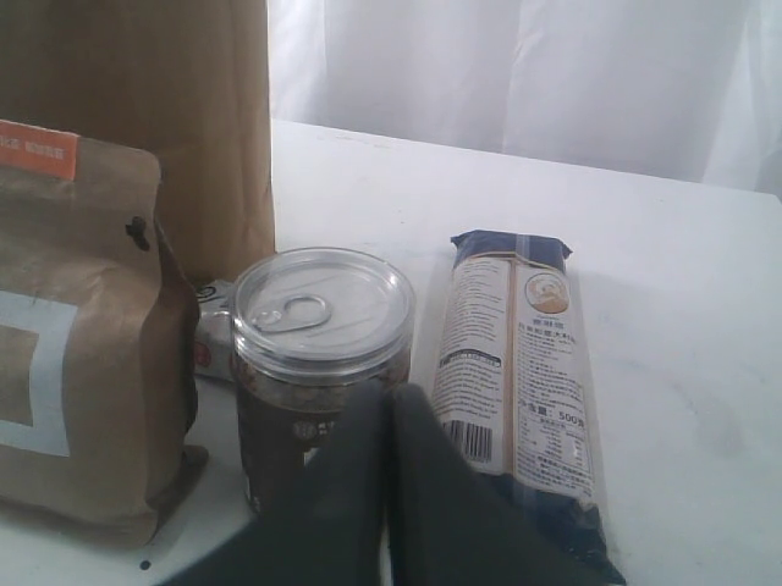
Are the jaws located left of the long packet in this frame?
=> Yes
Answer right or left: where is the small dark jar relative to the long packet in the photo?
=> Left
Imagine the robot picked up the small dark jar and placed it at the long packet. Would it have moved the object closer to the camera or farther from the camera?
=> Farther
